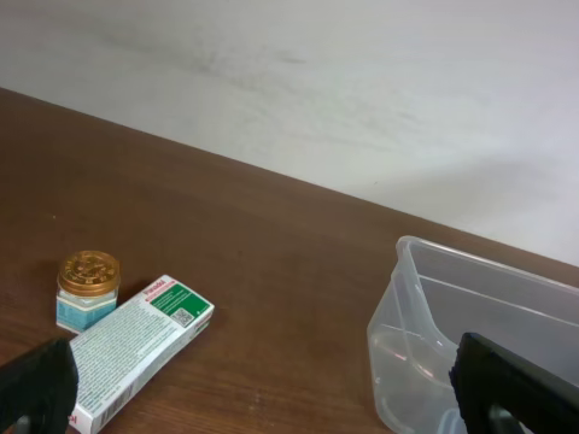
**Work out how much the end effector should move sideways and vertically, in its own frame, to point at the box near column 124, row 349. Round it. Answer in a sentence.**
The gripper should go 4 inches to the left and 4 inches down.

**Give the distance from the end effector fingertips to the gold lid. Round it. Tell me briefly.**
Around 8 inches to the gold lid.

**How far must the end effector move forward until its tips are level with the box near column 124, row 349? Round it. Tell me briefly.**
5 inches more.

